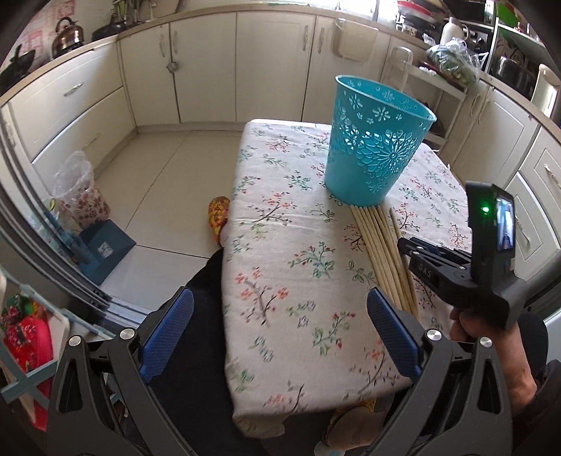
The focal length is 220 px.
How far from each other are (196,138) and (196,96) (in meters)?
0.26

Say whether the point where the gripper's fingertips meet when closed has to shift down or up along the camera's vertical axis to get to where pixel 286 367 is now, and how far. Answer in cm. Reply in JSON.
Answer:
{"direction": "down", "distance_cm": 8.8}

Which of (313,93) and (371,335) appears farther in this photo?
(313,93)

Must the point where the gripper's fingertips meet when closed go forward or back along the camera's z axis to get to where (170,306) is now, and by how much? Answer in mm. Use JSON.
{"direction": "back", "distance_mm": 44}

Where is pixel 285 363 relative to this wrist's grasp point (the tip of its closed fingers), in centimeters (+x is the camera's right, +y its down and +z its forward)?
(0.6, 8.6, 3.5)

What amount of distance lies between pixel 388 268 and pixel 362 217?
0.08 m

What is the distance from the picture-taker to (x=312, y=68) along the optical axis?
2.773ft

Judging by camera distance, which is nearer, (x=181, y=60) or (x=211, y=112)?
(x=181, y=60)

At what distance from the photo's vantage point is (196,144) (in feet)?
3.61

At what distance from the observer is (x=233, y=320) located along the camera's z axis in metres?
0.19

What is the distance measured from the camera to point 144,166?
97.7 cm

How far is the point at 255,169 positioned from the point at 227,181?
0.65 metres

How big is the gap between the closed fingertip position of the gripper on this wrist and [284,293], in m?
0.09

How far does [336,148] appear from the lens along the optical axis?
260 mm

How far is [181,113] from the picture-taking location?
3.548 feet

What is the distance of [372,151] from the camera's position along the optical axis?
22.0cm

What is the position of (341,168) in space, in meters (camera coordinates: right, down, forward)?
(0.082, -0.078, 0.270)

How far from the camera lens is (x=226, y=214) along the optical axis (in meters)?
0.72

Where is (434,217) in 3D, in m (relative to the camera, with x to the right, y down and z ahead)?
(0.270, -0.018, 0.303)

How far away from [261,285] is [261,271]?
0.053 feet

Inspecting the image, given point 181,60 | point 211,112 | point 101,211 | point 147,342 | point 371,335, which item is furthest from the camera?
point 211,112

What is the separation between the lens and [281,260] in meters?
0.23

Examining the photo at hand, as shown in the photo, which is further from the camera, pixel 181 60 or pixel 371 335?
pixel 181 60

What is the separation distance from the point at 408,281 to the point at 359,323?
0.294 feet

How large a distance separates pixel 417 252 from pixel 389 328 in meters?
0.13

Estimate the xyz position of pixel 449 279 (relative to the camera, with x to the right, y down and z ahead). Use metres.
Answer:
(0.136, 0.041, 0.129)

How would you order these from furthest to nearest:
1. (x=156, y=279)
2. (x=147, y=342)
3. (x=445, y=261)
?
1. (x=156, y=279)
2. (x=445, y=261)
3. (x=147, y=342)
